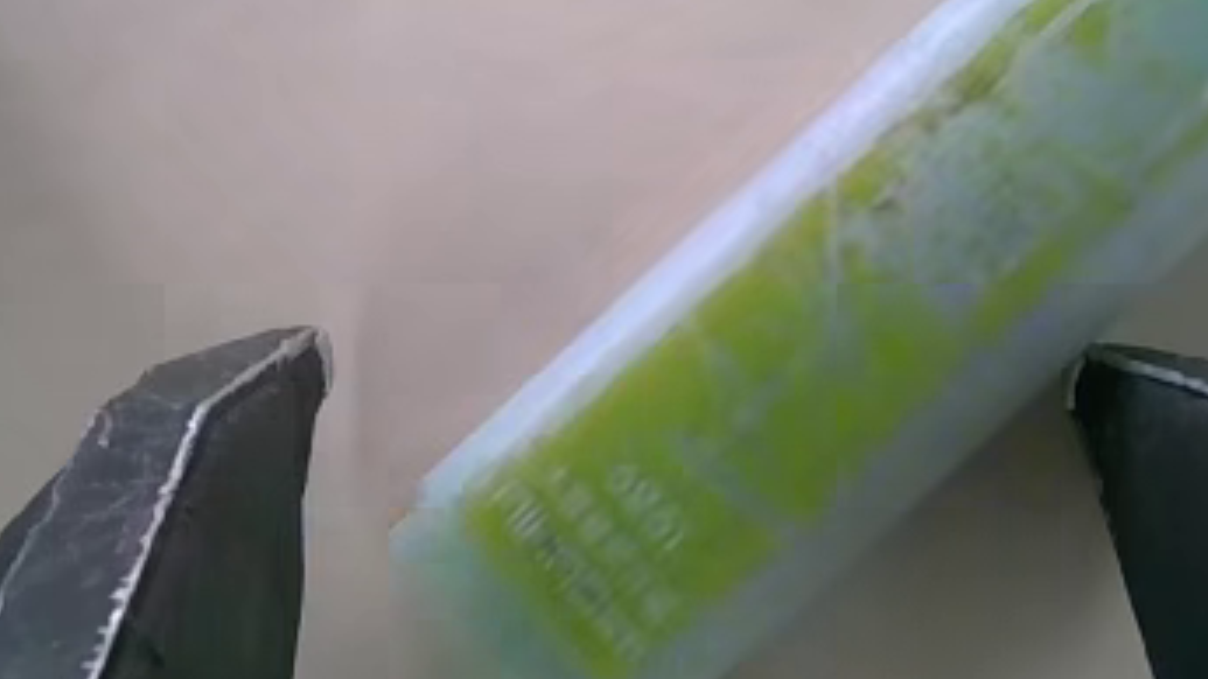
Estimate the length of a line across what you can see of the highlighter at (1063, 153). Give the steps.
Real span ≈ 2.2 cm
Edge pixels: (938, 15), (1164, 264)
Span in pixels = √((1164 - 938)² + (264 - 15)²) = 336 px
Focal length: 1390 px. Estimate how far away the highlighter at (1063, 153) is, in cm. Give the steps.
Depth = focal length · real span / span in pixels = 1390 · 2.2 / 336 = 9.1 cm
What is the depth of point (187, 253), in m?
0.113
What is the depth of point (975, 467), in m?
0.103
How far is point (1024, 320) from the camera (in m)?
0.090
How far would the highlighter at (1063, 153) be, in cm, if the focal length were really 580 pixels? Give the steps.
Depth = focal length · real span / span in pixels = 580 · 2.2 / 336 = 3.8 cm
